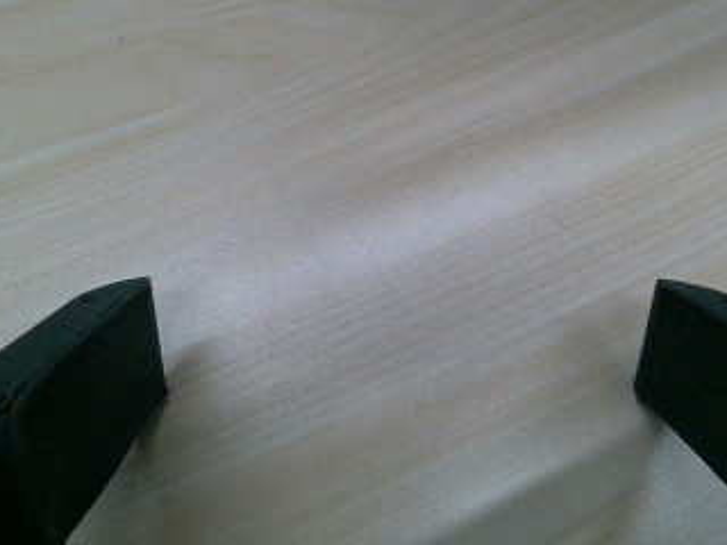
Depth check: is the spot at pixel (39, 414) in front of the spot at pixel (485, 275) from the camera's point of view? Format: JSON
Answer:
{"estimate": true}
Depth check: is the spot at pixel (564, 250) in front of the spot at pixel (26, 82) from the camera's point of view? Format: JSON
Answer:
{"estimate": true}
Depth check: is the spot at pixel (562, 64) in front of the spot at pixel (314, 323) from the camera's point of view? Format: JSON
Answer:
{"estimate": false}
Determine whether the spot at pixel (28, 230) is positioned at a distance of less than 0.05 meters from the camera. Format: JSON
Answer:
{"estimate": false}
